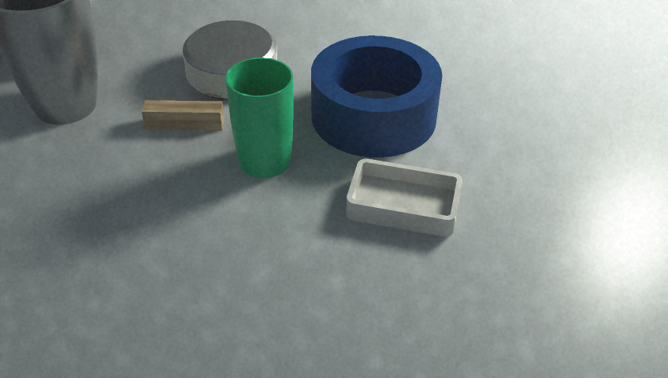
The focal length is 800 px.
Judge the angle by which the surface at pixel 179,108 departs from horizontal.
1 deg
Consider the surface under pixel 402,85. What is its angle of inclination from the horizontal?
90 deg
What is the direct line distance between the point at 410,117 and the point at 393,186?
2.3 inches
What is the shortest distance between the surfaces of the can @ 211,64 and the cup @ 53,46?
2.9 inches
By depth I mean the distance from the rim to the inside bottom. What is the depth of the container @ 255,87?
3.2 inches
